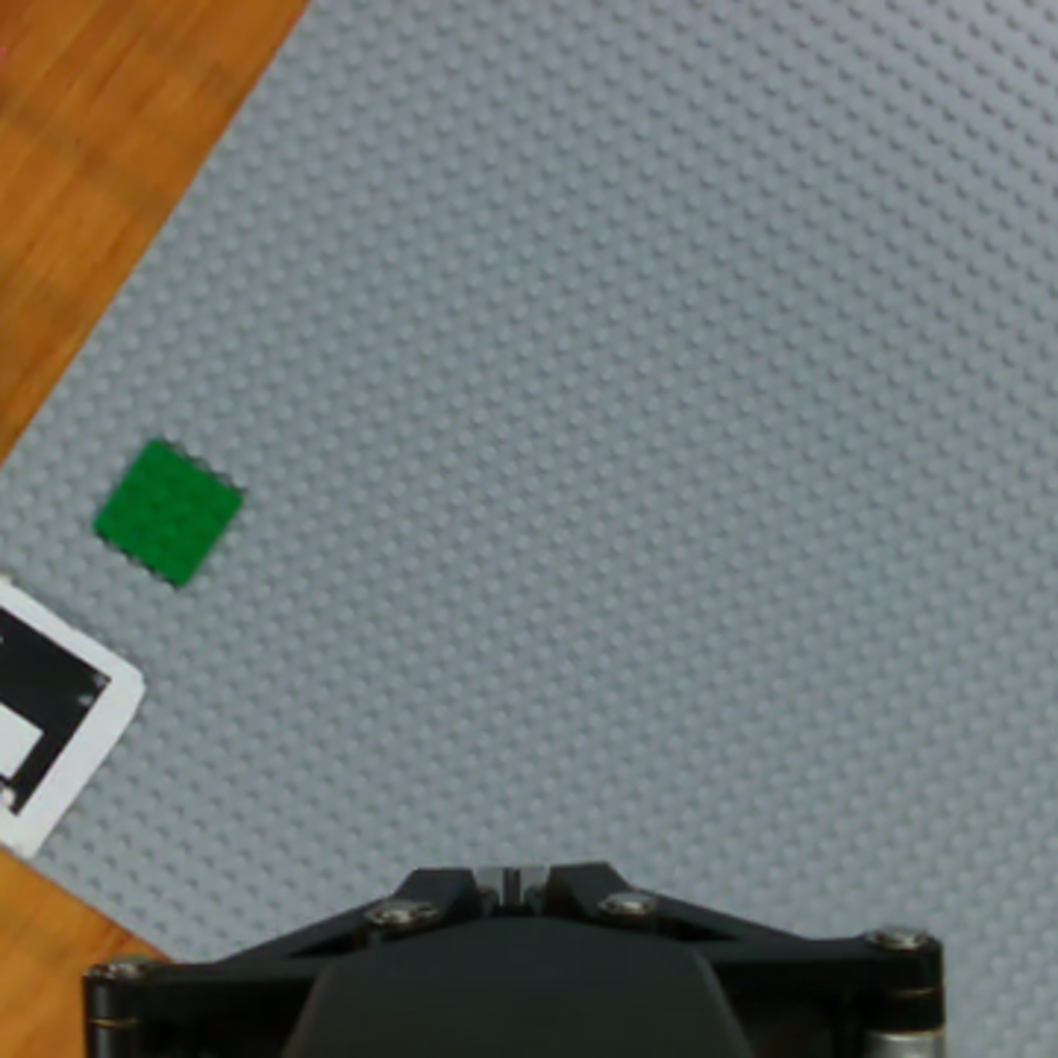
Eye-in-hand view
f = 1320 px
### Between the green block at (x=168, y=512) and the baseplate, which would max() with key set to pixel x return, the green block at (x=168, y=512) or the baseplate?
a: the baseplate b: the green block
a

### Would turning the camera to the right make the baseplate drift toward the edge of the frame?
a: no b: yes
a

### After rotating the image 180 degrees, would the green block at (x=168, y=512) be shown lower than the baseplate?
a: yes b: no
b

